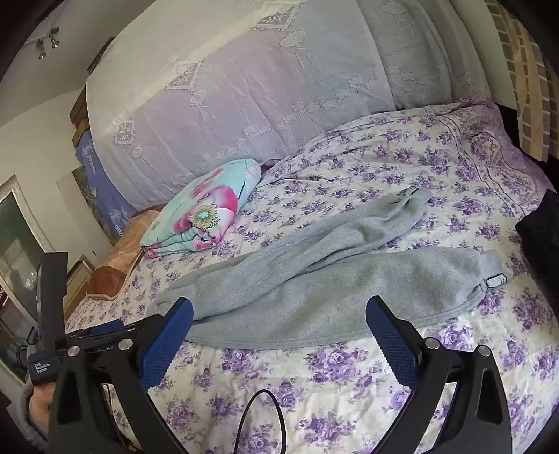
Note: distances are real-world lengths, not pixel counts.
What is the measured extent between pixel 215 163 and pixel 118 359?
37.23 inches

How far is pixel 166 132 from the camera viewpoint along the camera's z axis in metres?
0.801

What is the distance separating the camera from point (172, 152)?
2.853 ft

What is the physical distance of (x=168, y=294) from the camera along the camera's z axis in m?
0.395

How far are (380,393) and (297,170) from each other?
2.268ft

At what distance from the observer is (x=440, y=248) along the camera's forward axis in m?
0.268

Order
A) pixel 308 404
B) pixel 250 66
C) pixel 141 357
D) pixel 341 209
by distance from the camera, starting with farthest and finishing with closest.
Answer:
pixel 250 66 → pixel 341 209 → pixel 308 404 → pixel 141 357

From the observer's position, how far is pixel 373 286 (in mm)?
294

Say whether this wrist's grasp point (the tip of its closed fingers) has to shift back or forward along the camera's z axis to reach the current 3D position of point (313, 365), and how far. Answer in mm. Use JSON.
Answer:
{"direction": "forward", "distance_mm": 127}

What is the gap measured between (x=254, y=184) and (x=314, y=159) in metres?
0.250

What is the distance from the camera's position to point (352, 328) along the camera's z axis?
0.891 feet

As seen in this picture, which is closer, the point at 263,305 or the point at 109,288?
the point at 263,305

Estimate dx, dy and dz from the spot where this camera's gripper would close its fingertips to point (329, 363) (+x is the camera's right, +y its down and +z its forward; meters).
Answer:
(0.063, 0.131, 0.120)

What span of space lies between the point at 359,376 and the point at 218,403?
21.3cm

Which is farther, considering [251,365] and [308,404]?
[251,365]

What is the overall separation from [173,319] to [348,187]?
605 millimetres

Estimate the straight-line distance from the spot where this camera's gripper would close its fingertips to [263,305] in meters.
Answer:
0.252

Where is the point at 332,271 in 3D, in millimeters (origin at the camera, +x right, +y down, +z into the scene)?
(87, 55, 354)

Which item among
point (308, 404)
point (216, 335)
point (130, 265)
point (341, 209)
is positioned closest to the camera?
point (308, 404)

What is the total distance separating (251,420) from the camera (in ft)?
0.698

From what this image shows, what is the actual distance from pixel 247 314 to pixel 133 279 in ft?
1.954

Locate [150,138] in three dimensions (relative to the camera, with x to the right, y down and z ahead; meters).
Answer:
(-0.632, -0.482, 0.820)

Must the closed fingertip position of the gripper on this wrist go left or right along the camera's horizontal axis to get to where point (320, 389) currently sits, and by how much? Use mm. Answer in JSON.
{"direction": "right", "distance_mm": 50}

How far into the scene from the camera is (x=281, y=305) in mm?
351

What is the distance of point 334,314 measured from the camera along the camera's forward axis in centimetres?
29.8

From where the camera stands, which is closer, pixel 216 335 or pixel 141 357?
pixel 141 357

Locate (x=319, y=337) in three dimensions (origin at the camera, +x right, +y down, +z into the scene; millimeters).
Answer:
(55, 142, 283)
